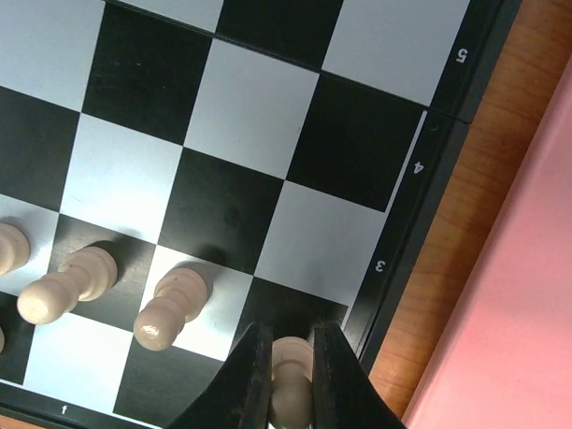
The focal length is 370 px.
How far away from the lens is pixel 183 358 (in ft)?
0.397

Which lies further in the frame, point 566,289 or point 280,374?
point 566,289

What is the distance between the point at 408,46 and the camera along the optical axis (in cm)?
10.1

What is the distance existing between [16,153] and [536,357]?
0.613 feet

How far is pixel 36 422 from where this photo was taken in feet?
0.419

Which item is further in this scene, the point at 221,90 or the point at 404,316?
the point at 404,316

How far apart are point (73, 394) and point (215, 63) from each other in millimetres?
119

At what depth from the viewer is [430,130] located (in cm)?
10.5

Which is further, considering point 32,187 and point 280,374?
point 32,187

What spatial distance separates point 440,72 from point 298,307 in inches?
3.22

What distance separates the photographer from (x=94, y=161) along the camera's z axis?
11.0cm

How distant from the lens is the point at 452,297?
13.0 cm

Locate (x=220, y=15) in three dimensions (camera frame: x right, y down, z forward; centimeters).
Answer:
(-1.8, -5.5, 10.1)

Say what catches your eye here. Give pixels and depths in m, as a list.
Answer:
- board [431,178]: 0.108 m

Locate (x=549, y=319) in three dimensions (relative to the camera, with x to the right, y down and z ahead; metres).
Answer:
(0.094, 0.037, 0.128)

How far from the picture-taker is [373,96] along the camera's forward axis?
10.4 centimetres

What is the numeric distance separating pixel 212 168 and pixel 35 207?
57 mm

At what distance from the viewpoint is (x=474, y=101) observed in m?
0.104
